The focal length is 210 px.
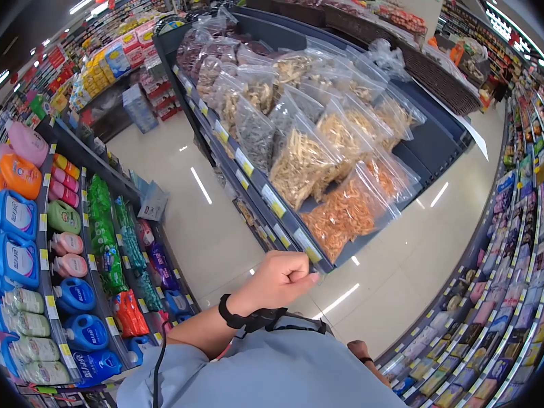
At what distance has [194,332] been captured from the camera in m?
0.309

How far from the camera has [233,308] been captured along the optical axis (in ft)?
1.085

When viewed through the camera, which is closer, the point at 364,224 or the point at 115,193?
the point at 364,224

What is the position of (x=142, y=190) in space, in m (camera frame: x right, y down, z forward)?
(-1.125, -0.107, 1.568)

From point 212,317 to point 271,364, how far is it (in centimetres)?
14.0

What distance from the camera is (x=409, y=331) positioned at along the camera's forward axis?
124.5 cm

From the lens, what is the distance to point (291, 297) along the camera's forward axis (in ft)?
0.977

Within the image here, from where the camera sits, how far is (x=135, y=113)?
6.831 feet

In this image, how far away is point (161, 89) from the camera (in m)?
2.033

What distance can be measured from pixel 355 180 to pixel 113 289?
116.1 centimetres

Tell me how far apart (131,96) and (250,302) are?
272.8cm

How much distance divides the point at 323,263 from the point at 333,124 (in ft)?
0.978

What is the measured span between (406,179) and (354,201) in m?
0.203

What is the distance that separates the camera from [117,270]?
828 mm

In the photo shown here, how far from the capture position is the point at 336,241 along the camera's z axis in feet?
1.292

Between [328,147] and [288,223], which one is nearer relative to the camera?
[328,147]

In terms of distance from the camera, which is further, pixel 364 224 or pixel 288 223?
pixel 288 223

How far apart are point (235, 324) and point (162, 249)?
1454 millimetres

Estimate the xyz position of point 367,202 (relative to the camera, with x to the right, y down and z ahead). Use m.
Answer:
(0.194, -0.001, 0.392)

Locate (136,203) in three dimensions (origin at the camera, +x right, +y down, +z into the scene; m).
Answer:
(-1.132, 0.003, 1.490)

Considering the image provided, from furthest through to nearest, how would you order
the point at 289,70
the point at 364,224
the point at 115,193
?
the point at 115,193 > the point at 289,70 > the point at 364,224

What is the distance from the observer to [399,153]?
1.548 ft

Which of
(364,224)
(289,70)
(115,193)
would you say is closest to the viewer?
(364,224)
